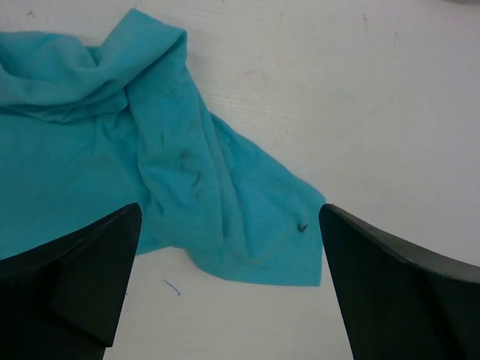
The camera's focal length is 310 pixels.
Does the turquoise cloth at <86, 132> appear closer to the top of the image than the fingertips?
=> yes
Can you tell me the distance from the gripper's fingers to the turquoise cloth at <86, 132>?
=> roughly 19.1 centimetres
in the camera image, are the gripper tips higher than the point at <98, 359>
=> yes
